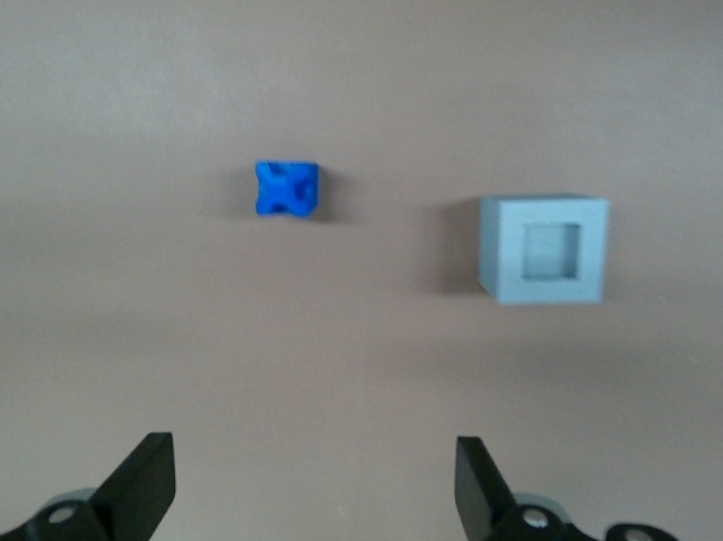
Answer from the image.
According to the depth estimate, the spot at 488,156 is 47 centimeters from the camera.
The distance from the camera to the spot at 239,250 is 49 centimeters.
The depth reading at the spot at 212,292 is 50 centimeters.
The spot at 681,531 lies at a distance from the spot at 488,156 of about 49 centimeters.
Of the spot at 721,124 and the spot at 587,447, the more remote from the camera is the spot at 587,447.
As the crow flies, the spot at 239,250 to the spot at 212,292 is 5 centimeters.
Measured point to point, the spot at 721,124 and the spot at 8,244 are 72 centimeters apart.
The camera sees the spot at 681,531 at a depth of 56 centimeters.
